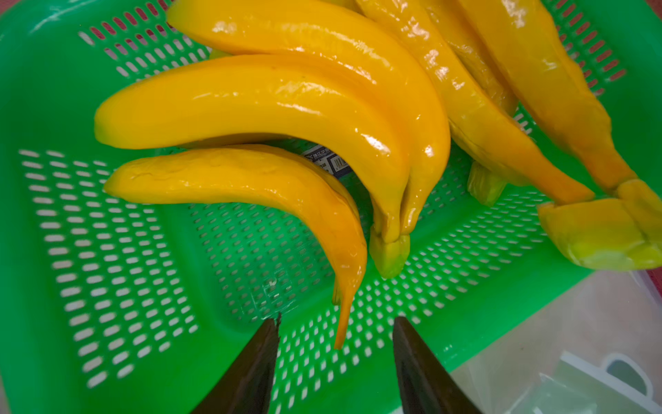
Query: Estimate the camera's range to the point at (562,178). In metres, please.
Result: 0.123
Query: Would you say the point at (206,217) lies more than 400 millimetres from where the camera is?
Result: no
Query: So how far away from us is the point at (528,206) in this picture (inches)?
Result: 6.6
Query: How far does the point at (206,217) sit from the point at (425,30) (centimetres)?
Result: 21.4
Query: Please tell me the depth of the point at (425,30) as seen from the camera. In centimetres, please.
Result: 14.6
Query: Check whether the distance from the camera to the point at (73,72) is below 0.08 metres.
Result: no
